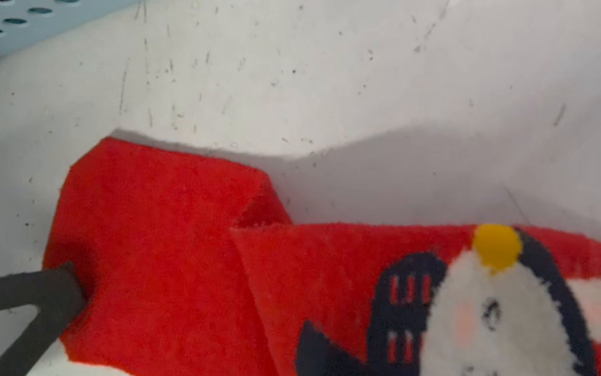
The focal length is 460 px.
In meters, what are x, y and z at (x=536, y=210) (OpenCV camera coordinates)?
(0.065, 0.005, 0.124)

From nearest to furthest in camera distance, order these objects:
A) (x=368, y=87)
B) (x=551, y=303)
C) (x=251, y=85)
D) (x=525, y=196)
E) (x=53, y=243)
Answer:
(x=551, y=303) → (x=525, y=196) → (x=368, y=87) → (x=251, y=85) → (x=53, y=243)

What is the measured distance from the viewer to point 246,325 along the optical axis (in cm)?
15.9

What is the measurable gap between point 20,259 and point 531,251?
8.43 inches

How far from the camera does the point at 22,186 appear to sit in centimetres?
22.3

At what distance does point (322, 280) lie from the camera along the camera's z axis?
123mm

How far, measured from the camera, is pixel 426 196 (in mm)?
137

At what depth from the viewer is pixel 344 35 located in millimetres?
150

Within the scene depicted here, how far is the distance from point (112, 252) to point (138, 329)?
0.031 m

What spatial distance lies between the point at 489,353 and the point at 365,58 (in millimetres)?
87

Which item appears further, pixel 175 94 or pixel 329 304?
pixel 175 94

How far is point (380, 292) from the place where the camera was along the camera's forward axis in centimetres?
11.6

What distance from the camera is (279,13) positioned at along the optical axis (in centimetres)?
16.2

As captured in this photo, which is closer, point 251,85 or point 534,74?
point 534,74

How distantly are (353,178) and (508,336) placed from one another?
6.3cm

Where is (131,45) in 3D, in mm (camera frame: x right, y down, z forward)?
(-70, -56, 194)

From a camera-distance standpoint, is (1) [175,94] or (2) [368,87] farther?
(1) [175,94]

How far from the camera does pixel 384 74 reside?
0.472 feet

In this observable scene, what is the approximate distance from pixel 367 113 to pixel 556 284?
70 millimetres

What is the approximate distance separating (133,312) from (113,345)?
0.052 feet

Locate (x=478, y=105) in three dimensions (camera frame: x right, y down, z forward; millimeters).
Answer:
(52, -23, 131)

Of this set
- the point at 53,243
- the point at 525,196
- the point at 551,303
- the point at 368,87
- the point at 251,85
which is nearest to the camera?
the point at 551,303

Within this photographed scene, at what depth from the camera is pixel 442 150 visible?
0.444ft
